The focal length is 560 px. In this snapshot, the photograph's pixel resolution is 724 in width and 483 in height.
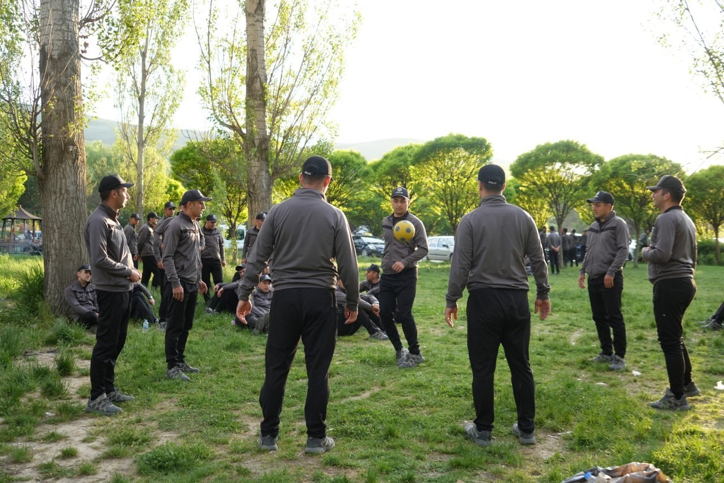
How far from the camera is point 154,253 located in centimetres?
1104

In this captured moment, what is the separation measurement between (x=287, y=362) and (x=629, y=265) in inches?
1230

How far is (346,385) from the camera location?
6.33 m

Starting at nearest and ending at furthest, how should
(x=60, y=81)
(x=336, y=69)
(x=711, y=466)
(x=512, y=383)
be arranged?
(x=711, y=466) < (x=512, y=383) < (x=60, y=81) < (x=336, y=69)

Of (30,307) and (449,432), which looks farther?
(30,307)

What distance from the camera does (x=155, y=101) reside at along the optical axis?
86.2 ft

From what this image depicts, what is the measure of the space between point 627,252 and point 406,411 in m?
3.66

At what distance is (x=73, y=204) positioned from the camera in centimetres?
907

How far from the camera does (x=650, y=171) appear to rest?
901 cm

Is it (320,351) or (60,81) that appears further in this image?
(60,81)

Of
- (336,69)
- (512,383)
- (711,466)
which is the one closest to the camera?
(711,466)

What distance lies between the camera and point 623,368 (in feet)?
23.2

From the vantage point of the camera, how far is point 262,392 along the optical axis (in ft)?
14.5

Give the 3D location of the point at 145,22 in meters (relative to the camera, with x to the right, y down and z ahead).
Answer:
(-3.85, -3.88, 9.91)

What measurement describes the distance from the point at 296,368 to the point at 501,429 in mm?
2971

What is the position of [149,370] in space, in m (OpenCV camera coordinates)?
(-2.56, 1.54, 6.71)

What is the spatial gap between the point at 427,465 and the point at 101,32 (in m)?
8.66

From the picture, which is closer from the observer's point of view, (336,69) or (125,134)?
(336,69)

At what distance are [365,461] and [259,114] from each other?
34.0 feet

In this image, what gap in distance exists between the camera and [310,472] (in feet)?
13.0

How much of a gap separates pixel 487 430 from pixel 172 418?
285 cm

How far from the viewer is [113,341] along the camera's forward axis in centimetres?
533

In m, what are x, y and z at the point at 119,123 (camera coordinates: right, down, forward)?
(-11.91, -5.81, 27.41)
